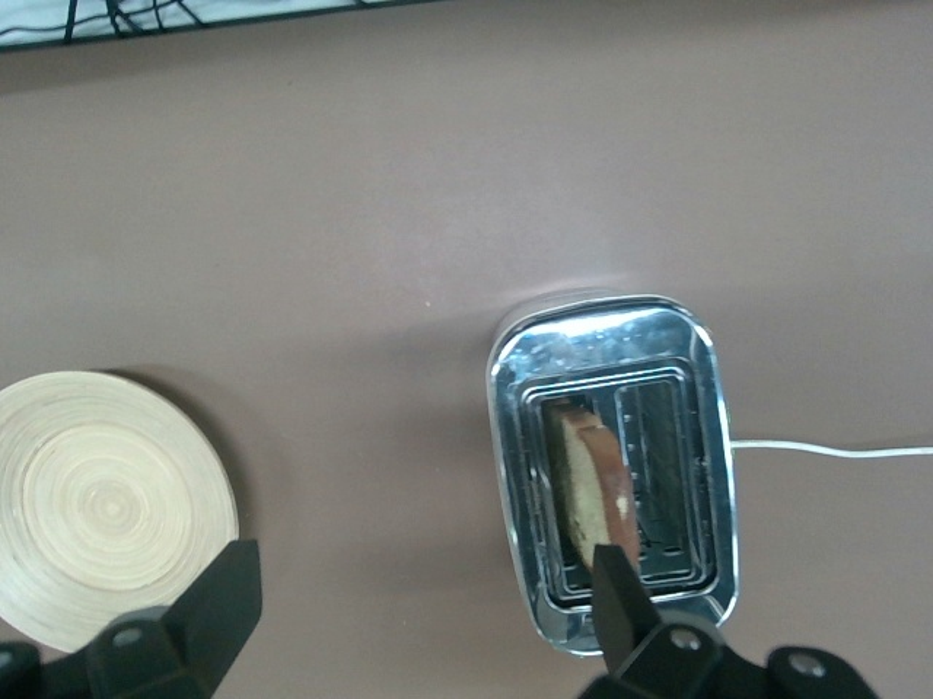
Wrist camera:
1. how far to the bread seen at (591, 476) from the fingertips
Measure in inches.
approx. 7.6 inches
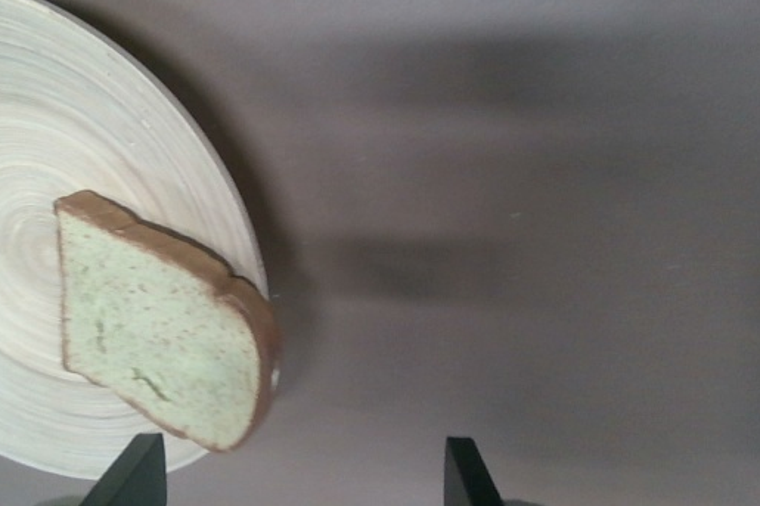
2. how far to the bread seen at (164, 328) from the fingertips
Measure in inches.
approx. 6.4 inches
